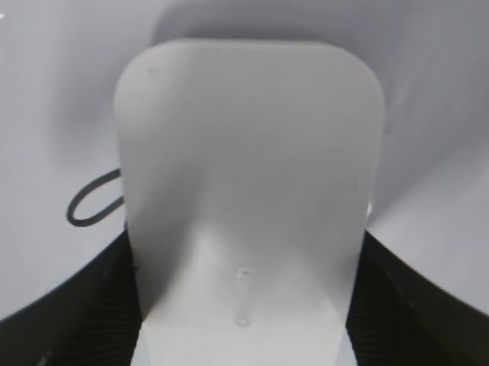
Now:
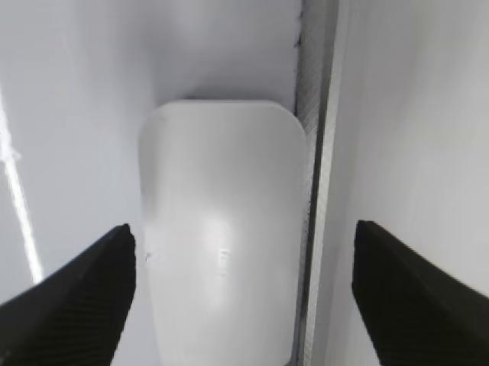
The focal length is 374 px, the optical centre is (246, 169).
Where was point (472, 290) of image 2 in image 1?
on the gripper
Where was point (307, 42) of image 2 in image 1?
out of view
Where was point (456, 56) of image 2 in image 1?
out of view
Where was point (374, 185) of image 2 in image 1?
out of view
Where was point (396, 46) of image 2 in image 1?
out of view
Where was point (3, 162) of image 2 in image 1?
out of view
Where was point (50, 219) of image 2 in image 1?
out of view
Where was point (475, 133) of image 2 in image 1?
out of view
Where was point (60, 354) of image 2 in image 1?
on the gripper
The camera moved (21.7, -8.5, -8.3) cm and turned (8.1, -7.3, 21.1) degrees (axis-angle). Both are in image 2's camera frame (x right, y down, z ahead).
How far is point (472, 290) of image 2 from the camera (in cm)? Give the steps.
Match in image 1: it moves with the camera, so can't triangulate
Estimated depth ~ 8.1 cm
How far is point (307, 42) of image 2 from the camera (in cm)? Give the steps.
Match in image 1: out of view, so can't triangulate
Estimated depth ~ 14.4 cm
